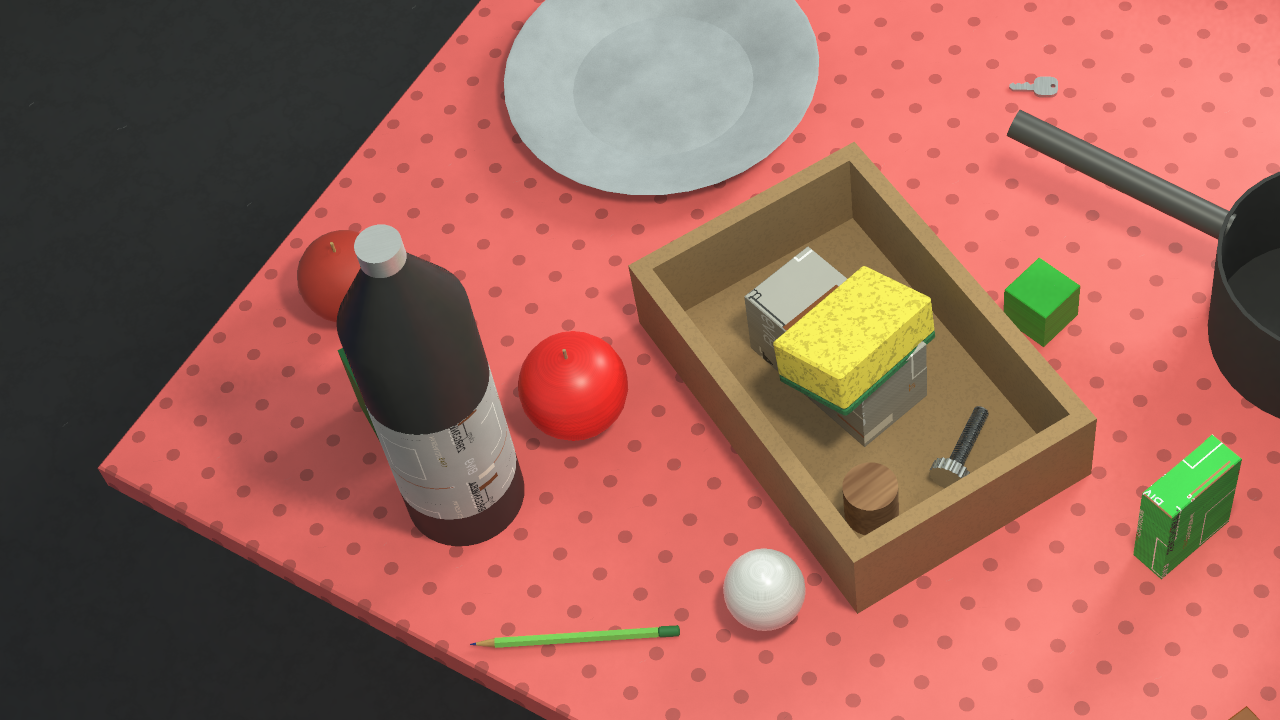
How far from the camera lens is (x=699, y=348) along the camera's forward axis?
1616 mm

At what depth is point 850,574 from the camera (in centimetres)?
153.1

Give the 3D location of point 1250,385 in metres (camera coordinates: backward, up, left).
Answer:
(-1.610, -0.018, -0.437)

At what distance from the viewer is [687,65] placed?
1.858 metres

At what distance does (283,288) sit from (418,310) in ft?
1.260

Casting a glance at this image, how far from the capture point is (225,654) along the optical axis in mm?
2468

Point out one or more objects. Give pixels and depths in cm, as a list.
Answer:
- pencil [581, 637]: 157.5 cm
- bolt [961, 451]: 160.5 cm

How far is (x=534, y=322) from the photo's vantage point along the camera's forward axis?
1.737 m

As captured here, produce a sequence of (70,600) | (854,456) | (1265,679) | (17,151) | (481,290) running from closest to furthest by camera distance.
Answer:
(1265,679), (854,456), (481,290), (70,600), (17,151)

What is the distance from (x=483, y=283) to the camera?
5.786 ft

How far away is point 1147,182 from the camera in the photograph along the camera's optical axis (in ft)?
5.298

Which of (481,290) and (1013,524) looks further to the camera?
(481,290)

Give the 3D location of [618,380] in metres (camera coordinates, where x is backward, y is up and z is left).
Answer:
(-1.634, -0.015, 0.016)

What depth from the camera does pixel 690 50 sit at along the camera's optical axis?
6.125 ft

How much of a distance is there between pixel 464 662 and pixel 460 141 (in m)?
0.472

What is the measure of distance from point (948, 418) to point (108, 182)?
1.538 m

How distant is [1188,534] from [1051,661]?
0.127 metres
